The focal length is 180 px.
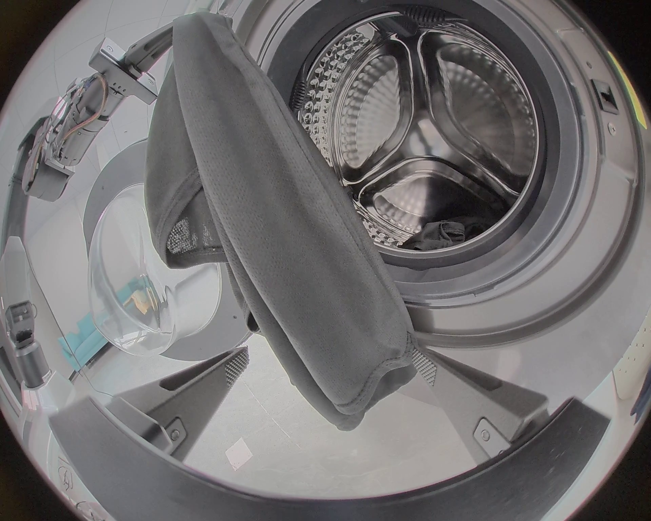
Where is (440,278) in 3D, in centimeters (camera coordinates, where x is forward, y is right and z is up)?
(17.0, 12.4, -2.0)

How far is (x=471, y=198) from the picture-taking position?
298 mm

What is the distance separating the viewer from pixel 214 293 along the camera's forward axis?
0.266m

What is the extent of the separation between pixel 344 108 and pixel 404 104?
15.6 centimetres

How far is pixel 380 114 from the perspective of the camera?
0.316 meters

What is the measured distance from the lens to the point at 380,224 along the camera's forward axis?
1.588 feet

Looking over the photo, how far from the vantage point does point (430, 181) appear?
1.111 feet

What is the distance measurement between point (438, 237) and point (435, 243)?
1.4 centimetres

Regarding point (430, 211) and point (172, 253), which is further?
point (430, 211)

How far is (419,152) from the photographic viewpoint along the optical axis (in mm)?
304

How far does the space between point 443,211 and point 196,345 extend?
2.036 ft

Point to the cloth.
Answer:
[284,238]

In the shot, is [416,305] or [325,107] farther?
[325,107]

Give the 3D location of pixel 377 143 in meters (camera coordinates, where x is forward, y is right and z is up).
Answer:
(0.361, 0.123, 0.277)

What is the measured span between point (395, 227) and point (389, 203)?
2.76 inches

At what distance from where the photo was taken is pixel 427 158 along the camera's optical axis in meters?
0.303

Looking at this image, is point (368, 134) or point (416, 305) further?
point (368, 134)

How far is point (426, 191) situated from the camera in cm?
36.1
